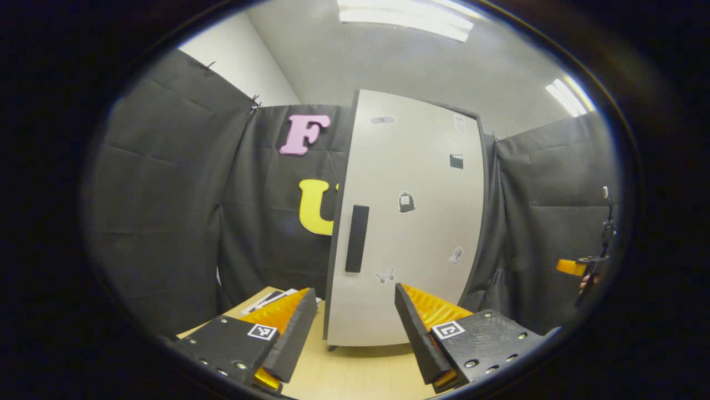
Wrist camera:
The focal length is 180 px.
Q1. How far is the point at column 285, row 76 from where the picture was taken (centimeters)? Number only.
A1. 205.6

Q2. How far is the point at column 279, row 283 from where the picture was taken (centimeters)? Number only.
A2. 91.3

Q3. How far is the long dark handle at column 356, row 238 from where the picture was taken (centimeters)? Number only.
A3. 37.8

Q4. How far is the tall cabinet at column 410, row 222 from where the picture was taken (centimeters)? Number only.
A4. 39.1

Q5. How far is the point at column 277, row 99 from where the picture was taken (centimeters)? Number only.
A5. 201.1

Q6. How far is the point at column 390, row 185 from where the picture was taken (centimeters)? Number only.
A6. 39.9

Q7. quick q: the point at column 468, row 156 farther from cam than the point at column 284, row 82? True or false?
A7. false

